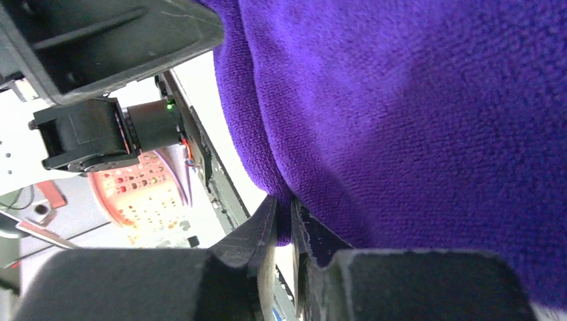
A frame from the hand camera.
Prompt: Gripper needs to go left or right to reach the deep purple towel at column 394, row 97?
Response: right

